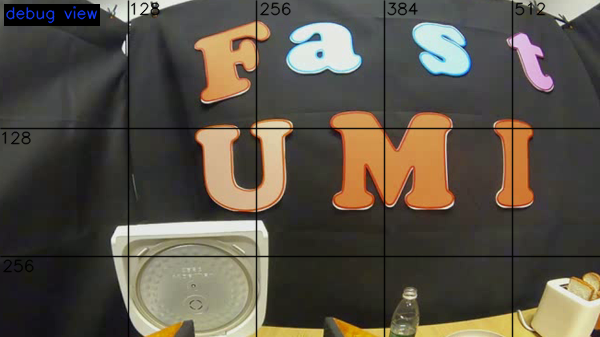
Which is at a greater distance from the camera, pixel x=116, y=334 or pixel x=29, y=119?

pixel x=116, y=334

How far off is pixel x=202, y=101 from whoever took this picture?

37.4 inches

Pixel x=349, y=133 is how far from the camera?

33.1 inches

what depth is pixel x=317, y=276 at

32.7 inches

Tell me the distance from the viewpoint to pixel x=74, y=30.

28.4 inches

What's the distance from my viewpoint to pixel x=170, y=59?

38.8 inches

